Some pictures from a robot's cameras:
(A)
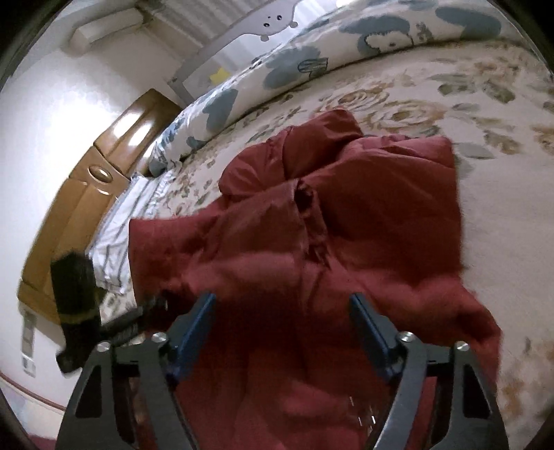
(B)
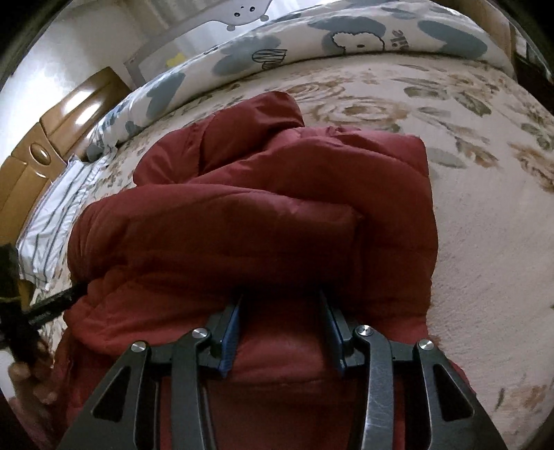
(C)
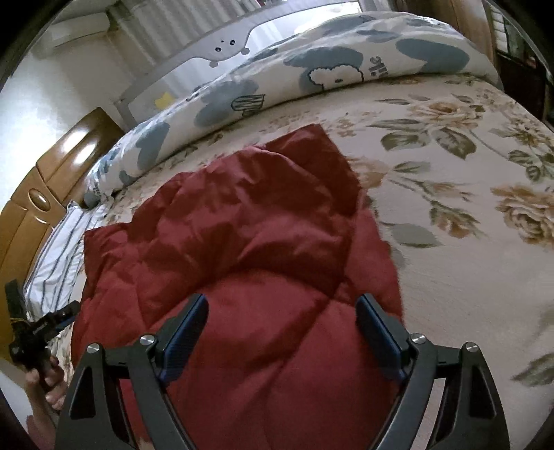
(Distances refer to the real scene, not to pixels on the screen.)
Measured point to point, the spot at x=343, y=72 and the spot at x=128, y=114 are 1.558 metres apart.
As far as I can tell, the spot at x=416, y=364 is 0.055 metres from the camera.
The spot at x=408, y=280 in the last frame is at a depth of 0.173 metres.
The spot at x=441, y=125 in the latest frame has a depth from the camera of 0.271 metres.
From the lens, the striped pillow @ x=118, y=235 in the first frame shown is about 0.834 metres away.
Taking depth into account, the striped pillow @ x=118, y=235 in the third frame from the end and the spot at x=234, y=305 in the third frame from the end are 1.015 metres apart.
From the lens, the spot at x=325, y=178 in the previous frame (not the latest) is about 0.102 metres away.
